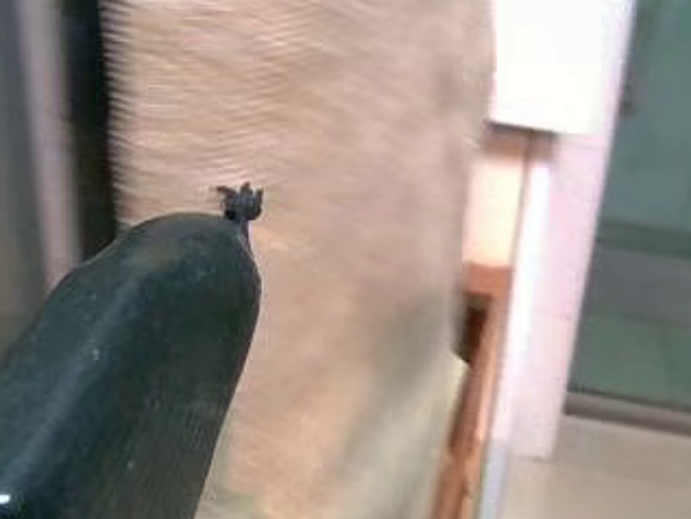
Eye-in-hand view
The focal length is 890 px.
Judging by eye, point column 144, row 382 is 0.07 meters from the camera.
distance from point column 131, row 319 to point column 70, row 70 is roughly 0.08 meters
The direct distance between point column 62, row 245 and point column 144, row 382 works out to 0.09 meters.
From the camera's viewpoint, the closer of point column 51, row 376 and point column 70, row 70 is point column 51, row 376.
A string stretched from point column 195, row 332 to point column 51, row 376 would measure 0.02 meters.
Of point column 62, row 245 and point column 11, row 349, the one farther from the camera is point column 62, row 245.
Point column 131, row 319 lies at roughly 0.07 meters from the camera.
The picture puts point column 195, row 332 at a depth of 0.08 meters.
